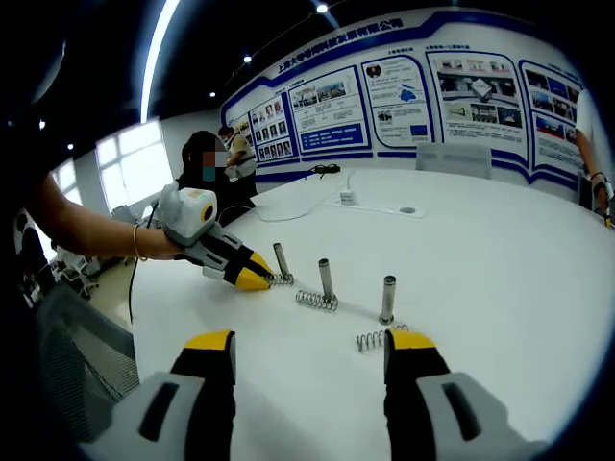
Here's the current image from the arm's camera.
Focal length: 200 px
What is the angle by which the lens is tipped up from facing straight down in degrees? 67
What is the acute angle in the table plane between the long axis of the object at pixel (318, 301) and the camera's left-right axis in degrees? 24
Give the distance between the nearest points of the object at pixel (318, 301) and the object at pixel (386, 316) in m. 0.055
